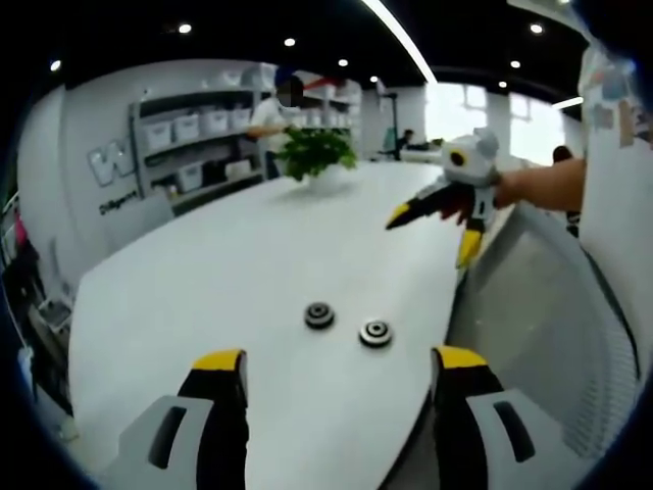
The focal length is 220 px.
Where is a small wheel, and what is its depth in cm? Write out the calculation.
Pixel: (318, 315)
Endpoints: (304, 315), (334, 315)
Apparent span = 334 - 304 = 30 px
True span ≈ 4.2 cm
Depth = focal length * true span / apparent span = 220 * 4.2 / 30 = 30.8 cm
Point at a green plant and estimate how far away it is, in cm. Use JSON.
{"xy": [311, 150], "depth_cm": 80.8}
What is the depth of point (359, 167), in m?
1.532
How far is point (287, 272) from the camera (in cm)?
42.4
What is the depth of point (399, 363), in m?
0.233
